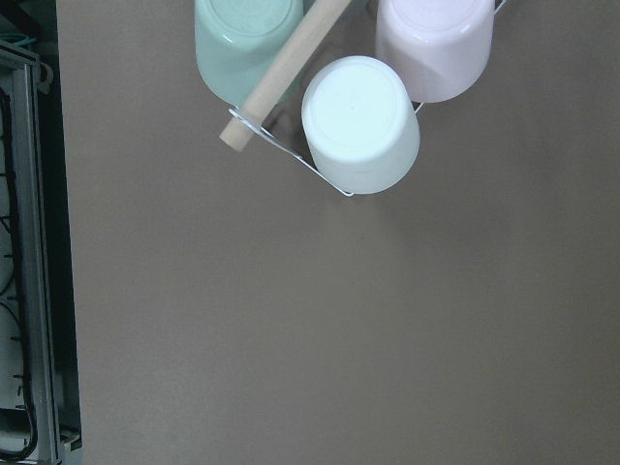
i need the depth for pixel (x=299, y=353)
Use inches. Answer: 16.6 in
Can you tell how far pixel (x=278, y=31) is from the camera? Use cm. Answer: 24.1 cm
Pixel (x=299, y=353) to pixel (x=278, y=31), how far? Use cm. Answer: 28.4 cm
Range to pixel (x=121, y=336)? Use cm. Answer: 43.8 cm
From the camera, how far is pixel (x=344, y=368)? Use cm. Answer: 41.9 cm
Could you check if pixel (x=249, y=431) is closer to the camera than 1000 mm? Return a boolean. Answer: true
